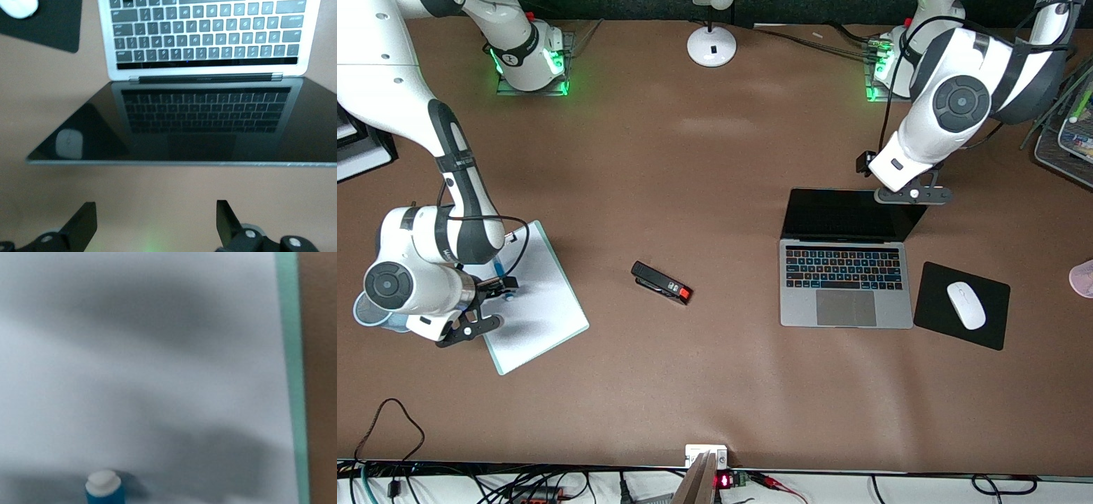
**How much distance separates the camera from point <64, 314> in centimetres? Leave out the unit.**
17

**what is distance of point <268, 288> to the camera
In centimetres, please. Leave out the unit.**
17

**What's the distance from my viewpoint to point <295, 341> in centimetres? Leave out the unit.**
18

